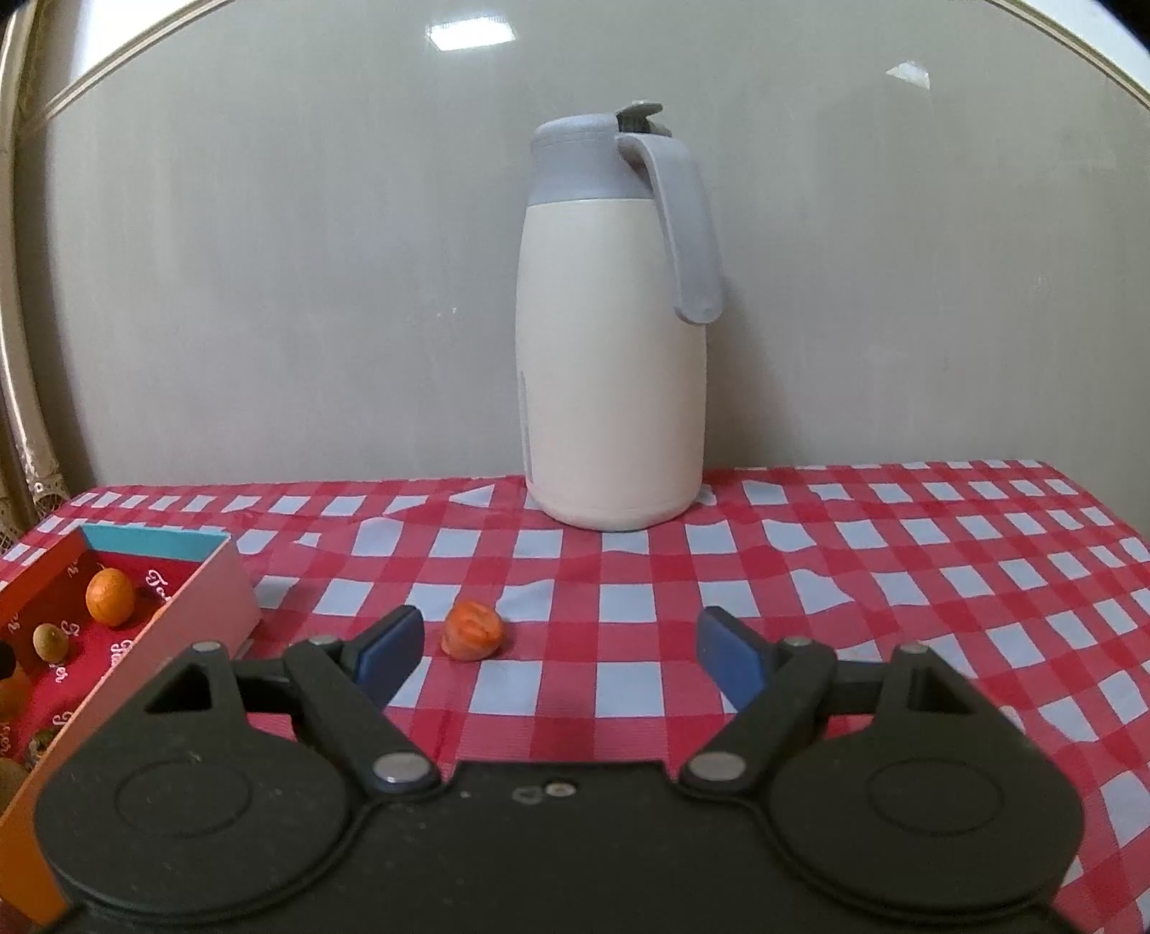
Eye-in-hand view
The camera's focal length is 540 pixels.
What's the camera depth reading for the grey lid? No need to be exact. -> Approx. 263 mm
Could a parallel gripper set to 60 mm close around the small lumpy orange-red fruit? Reply YES or NO. -> YES
What is the direct line distance between the red-and-white checked table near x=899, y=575 and the grey lid near x=585, y=168? No need to be exact. -> Approx. 301 mm
